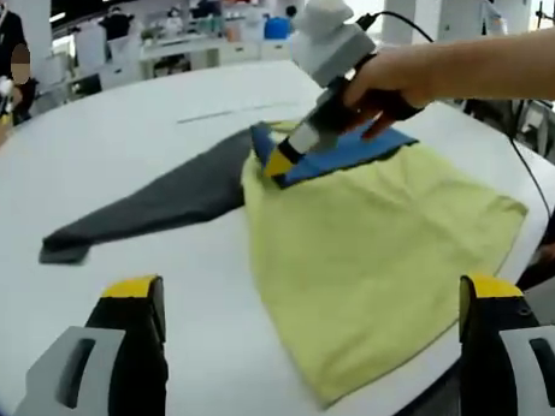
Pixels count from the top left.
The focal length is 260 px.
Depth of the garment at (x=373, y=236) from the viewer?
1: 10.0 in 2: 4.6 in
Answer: 1
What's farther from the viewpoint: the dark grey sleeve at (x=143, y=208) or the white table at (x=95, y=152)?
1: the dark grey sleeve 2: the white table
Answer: 2
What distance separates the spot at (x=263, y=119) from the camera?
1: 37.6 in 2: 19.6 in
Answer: 2
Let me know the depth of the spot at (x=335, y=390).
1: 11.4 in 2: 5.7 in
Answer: 2
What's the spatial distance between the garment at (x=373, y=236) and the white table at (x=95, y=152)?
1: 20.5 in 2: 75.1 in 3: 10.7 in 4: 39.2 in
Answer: 1
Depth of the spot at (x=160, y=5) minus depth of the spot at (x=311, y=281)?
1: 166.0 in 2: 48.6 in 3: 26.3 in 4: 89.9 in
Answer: 1
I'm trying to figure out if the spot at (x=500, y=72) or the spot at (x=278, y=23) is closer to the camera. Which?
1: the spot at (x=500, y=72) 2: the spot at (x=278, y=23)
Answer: 1
